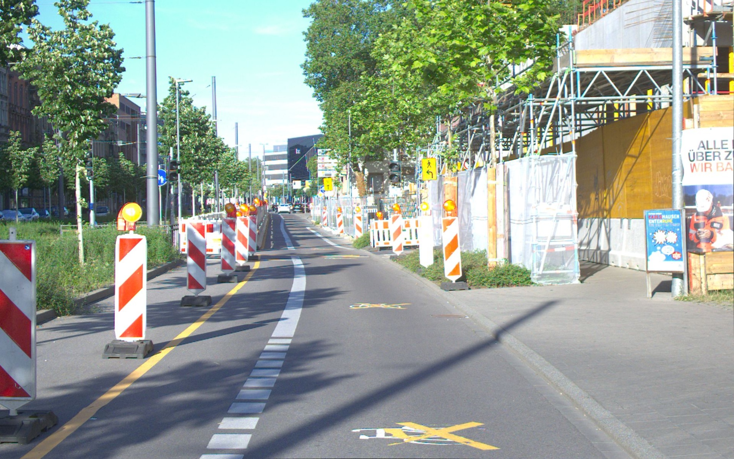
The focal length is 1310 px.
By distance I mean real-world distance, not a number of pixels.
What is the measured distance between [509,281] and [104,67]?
10255 mm

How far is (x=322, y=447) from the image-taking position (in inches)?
322

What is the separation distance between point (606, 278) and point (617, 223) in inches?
221

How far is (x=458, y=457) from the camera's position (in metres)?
7.86

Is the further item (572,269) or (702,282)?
(572,269)

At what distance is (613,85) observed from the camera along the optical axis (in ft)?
84.6

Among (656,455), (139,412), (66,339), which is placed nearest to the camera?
(656,455)

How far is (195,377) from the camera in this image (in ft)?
37.5

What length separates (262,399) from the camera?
1008cm

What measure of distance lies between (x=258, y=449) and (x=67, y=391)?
3.08 meters

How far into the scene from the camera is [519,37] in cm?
2427

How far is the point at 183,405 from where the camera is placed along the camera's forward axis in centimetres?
979

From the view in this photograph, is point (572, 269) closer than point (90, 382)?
No

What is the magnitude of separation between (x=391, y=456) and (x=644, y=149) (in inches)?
751

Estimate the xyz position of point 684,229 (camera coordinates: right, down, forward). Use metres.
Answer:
(4.50, 0.07, 18.38)

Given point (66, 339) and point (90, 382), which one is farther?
point (66, 339)

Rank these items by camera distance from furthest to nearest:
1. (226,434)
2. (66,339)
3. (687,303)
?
1. (687,303)
2. (66,339)
3. (226,434)

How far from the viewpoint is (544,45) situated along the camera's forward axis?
24.7 m

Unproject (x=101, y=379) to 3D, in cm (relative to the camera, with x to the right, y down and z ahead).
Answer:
(-223, 131, 1114)

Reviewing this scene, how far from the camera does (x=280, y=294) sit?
21.8 m

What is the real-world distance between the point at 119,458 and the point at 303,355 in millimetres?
5468

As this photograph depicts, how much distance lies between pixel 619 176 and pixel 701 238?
10198 millimetres

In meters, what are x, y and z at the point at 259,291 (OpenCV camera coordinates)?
(-1.81, 1.14, 22.57)
